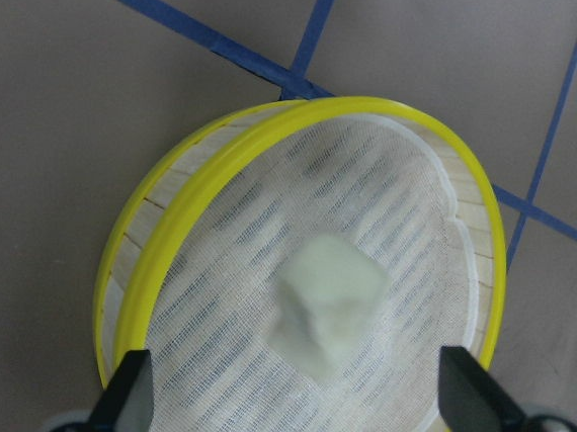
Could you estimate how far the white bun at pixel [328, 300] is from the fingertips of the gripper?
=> 9.1 cm
